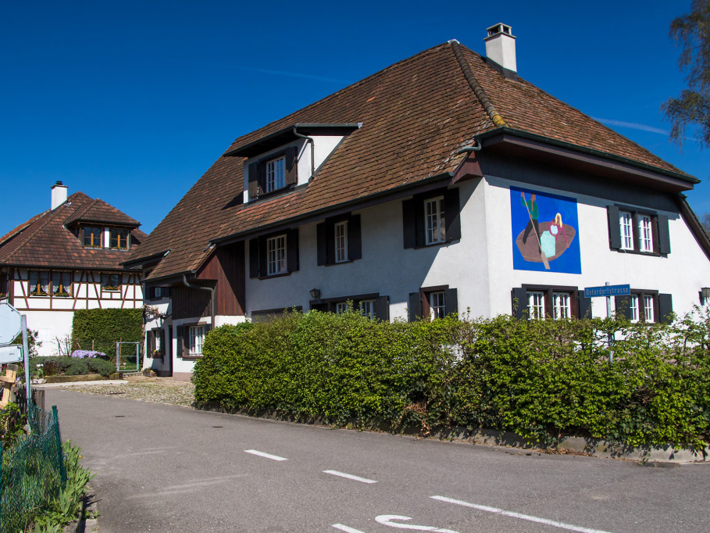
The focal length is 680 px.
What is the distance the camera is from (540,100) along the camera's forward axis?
1935cm

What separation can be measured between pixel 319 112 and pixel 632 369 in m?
18.0

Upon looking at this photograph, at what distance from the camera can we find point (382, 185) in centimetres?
1684

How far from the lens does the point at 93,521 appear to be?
7.09 m

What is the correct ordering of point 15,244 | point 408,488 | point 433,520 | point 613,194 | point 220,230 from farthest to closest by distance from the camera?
point 15,244, point 220,230, point 613,194, point 408,488, point 433,520

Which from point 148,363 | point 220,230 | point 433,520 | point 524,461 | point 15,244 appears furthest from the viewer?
point 15,244

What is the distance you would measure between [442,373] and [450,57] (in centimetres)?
1197

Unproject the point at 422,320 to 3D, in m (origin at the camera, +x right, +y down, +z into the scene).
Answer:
(1.22, 0.96, 12.19)

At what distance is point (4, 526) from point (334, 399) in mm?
8200

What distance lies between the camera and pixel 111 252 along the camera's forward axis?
43.5m

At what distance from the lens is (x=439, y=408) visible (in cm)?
1158

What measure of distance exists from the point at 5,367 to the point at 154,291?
592 inches

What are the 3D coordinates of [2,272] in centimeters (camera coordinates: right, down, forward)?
(-2032, 33, 3937)

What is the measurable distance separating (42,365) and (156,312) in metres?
5.43

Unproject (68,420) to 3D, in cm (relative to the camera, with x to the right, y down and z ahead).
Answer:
(-649, 347, 1545)

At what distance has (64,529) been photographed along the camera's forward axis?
6.31 m

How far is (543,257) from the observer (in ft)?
53.3

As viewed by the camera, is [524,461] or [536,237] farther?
[536,237]

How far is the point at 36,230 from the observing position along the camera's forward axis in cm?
4215

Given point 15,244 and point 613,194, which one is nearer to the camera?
point 613,194

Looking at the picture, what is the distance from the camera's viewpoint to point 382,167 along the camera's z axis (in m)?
17.7

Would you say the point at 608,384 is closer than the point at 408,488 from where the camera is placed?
No

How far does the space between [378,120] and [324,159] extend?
2.05 metres
